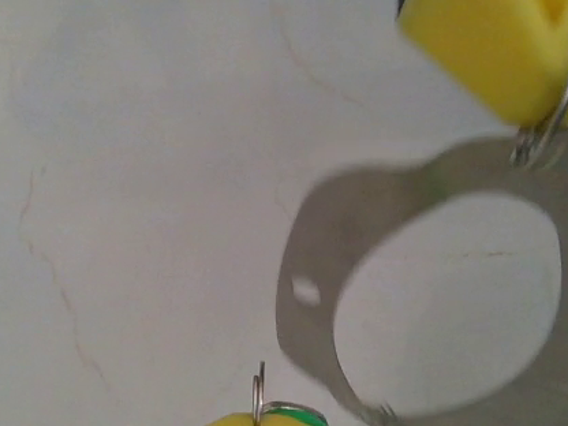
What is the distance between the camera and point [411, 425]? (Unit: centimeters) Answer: I'd estimate 27.8 centimeters.
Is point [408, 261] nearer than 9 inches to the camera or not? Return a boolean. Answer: False
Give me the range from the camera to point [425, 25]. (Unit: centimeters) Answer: Point [425, 25] sits about 10.5 centimeters away.
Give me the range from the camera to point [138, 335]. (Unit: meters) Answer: Close to 0.339 meters.
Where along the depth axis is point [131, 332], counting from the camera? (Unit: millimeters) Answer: It's roughly 341 millimeters from the lens.
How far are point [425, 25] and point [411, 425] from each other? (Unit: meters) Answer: 0.230 meters or so.
